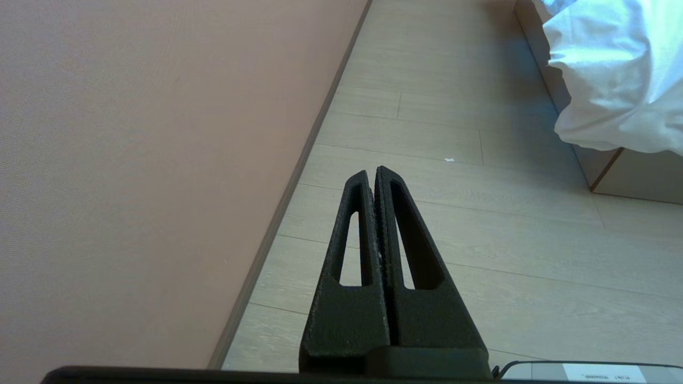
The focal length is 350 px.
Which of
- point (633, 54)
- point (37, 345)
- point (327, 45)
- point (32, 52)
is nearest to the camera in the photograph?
point (32, 52)

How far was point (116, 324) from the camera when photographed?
407 millimetres

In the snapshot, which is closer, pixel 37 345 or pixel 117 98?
pixel 37 345

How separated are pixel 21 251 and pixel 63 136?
10.2 centimetres

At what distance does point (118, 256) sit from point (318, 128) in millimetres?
942

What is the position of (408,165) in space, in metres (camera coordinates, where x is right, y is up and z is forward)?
(0.212, 0.103, 1.143)

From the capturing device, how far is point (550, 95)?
4.666 ft

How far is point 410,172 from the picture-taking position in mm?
1116

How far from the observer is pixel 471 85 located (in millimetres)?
1489

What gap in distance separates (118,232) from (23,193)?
11.8 cm

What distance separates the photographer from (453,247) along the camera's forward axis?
0.921m

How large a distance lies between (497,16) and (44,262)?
2.363 meters

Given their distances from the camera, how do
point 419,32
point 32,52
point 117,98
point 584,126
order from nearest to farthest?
point 32,52 → point 117,98 → point 584,126 → point 419,32

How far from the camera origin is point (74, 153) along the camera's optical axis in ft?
1.057

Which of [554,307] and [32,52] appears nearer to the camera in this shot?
[32,52]

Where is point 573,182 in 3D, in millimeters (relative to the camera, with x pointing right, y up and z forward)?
(715, 47, 1082)

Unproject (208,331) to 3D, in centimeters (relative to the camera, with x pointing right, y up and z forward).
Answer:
(-25.1, -25.1, 65.2)

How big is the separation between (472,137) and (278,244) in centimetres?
78.0

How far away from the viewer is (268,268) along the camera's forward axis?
874 millimetres

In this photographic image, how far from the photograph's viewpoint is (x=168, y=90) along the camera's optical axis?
0.440m

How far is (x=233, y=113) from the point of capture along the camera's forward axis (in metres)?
0.631

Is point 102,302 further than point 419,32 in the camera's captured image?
No

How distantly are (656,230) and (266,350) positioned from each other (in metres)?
1.068
